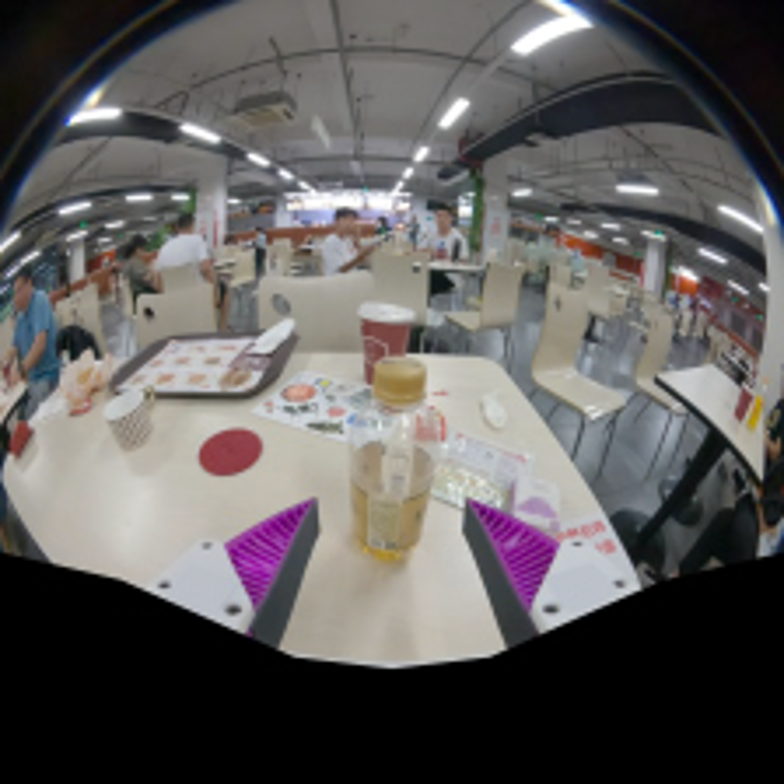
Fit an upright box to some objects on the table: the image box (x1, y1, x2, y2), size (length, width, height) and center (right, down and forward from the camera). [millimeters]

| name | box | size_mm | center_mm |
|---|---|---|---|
| plastic bottle | [350, 357, 444, 560] | [49, 34, 180] | [0, 71, 204] |

